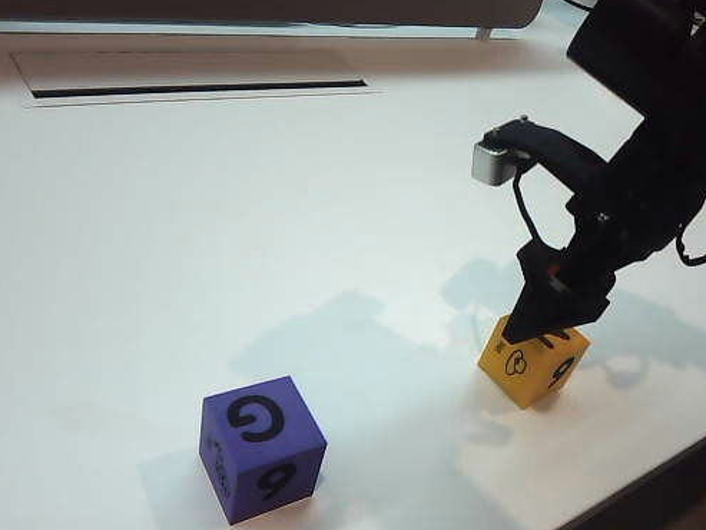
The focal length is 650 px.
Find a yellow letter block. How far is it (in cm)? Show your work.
Pixel: (532, 368)
Edge pixels: (492, 333), (566, 379)
Span in the image = sqrt((566 - 492)^2 + (379 - 333)^2) = 87 px
True span: about 6.6 cm
Distance = focal length * true span / span in the image = 650 * 6.6 / 87 = 49.3 cm
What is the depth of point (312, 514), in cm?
37.0
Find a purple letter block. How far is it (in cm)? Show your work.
Pixel: (261, 443)
Edge pixels: (240, 389), (284, 504)
Span in the image = sqrt((284 - 240)^2 + (504 - 389)^2) = 123 px
True span: about 6.9 cm
Distance = focal length * true span / span in the image = 650 * 6.9 / 123 = 36.5 cm
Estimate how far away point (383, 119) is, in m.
0.752
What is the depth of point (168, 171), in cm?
56.7
